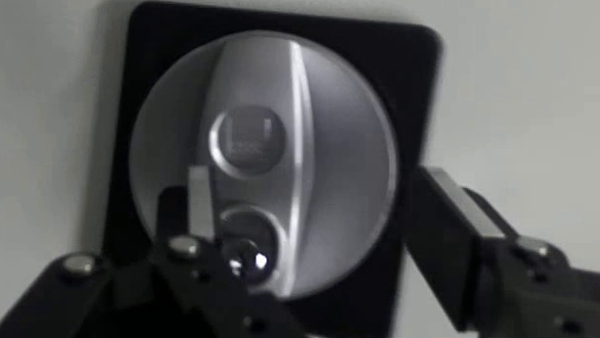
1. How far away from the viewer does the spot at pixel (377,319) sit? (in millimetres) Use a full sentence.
Measured from the camera, the spot at pixel (377,319) is 218 millimetres away.
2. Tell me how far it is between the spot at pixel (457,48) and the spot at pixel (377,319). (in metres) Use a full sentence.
Taking depth into account, the spot at pixel (457,48) and the spot at pixel (377,319) are 0.087 metres apart.
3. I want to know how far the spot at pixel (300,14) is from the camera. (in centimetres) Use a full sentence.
The depth of the spot at pixel (300,14) is 20.7 centimetres.
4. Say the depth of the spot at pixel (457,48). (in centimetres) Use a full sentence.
The range from the camera to the spot at pixel (457,48) is 21.1 centimetres.
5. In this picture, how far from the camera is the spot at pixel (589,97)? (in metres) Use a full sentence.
The spot at pixel (589,97) has a depth from the camera of 0.214 metres.
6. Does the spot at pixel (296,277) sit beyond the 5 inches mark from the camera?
Yes.
